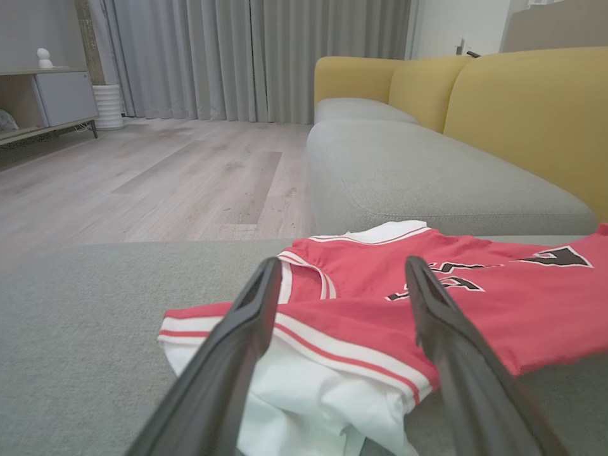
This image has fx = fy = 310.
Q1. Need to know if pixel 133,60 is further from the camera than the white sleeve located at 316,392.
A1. Yep.

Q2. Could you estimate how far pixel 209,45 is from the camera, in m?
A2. 3.166

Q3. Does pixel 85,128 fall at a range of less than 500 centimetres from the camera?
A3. Yep.

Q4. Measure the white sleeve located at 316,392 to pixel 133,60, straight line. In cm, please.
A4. 389.2

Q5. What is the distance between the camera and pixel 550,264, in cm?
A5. 20.0

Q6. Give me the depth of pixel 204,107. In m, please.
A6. 3.418

